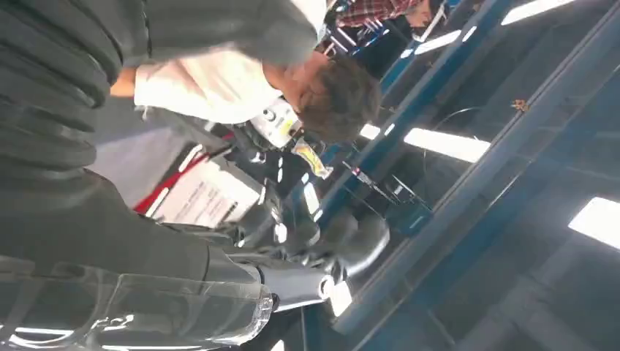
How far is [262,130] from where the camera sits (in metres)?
2.167

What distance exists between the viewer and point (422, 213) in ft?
7.483

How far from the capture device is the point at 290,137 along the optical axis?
222.3 cm
